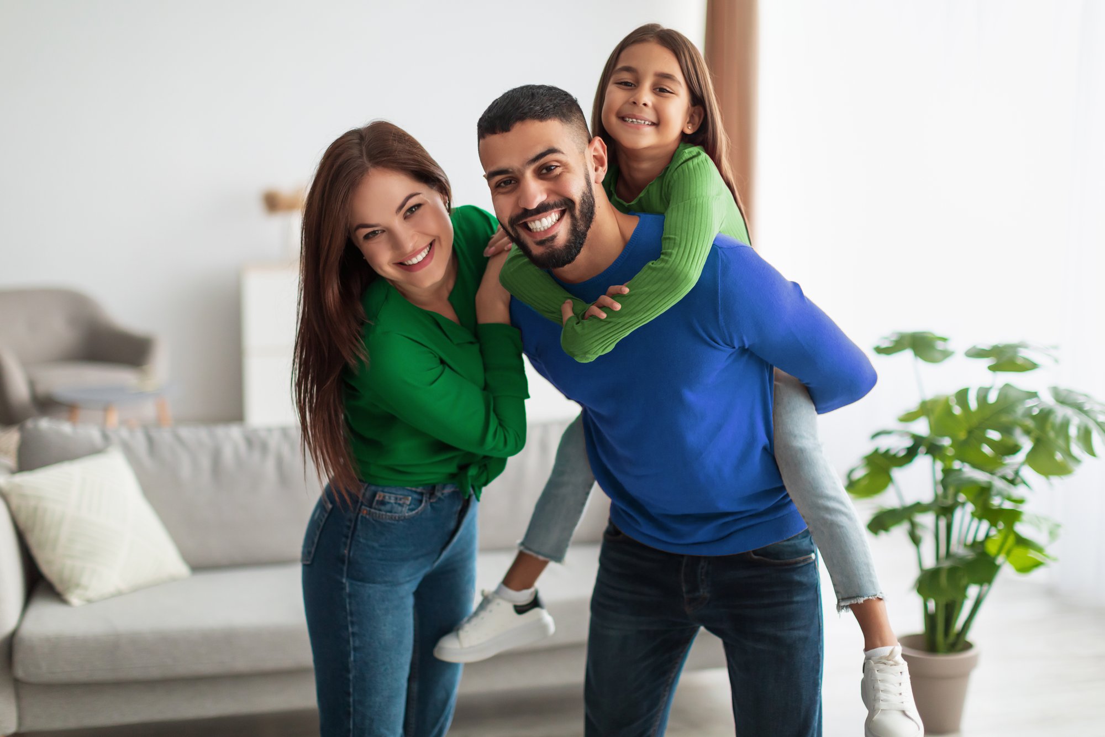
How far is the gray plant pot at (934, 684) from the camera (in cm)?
245.7
